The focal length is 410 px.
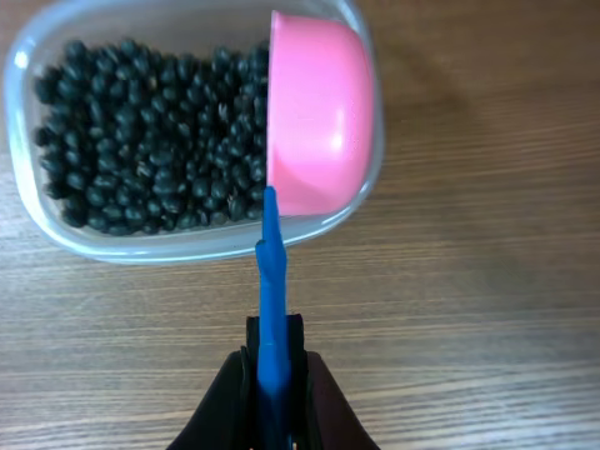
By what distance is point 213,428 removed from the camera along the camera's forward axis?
6.0cm

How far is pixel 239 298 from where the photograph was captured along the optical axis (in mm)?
244

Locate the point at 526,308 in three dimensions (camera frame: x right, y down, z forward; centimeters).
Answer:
(13.7, 5.0, 25.2)

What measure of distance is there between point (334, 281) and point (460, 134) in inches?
4.62

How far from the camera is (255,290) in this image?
245 mm

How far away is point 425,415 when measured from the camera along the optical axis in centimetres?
25.0

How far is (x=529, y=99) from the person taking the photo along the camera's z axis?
0.826 feet

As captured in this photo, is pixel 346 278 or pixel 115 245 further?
pixel 346 278

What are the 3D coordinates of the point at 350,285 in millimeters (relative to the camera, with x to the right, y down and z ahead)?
(30, 37, 247)

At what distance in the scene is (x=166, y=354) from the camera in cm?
24.3

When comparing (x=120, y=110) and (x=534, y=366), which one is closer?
(x=120, y=110)

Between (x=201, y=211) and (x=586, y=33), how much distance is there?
25.4cm

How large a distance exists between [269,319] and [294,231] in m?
0.095

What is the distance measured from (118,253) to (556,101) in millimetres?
262

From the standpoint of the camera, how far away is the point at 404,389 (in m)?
0.249

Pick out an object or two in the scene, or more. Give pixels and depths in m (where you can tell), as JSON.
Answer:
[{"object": "pink scoop", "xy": [318, 119], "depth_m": 0.135}, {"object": "clear plastic tub", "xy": [29, 199]}]

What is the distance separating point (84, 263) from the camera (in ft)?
0.788
